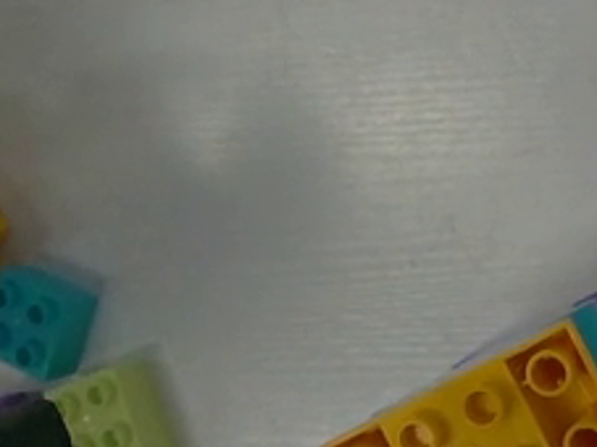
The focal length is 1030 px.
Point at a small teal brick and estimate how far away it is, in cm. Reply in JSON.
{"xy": [35, 327], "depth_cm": 35.9}
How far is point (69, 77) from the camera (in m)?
0.368
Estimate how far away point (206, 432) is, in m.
0.366
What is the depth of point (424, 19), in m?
0.326
